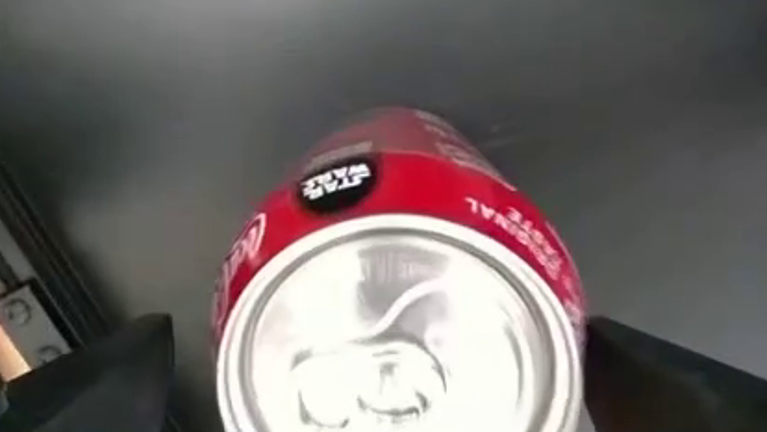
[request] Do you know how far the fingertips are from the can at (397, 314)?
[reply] About 1.0 in.
